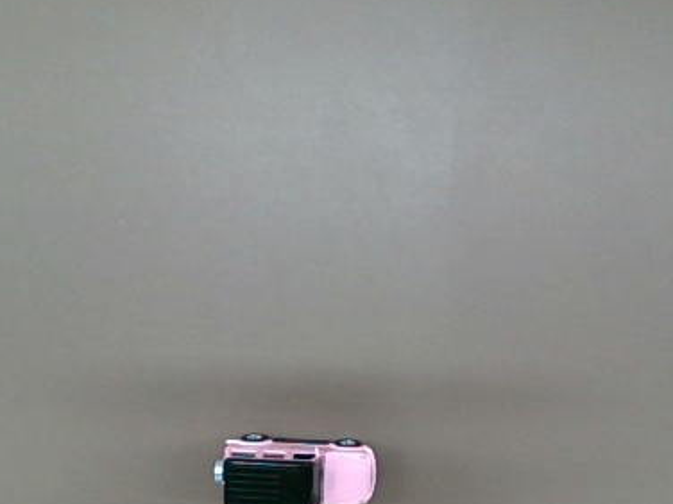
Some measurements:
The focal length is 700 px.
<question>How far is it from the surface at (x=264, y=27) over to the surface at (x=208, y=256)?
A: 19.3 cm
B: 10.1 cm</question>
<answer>A: 19.3 cm</answer>
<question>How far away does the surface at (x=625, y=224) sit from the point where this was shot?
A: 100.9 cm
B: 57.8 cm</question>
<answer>B: 57.8 cm</answer>
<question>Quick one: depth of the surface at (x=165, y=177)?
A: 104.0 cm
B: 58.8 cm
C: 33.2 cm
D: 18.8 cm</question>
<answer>B: 58.8 cm</answer>
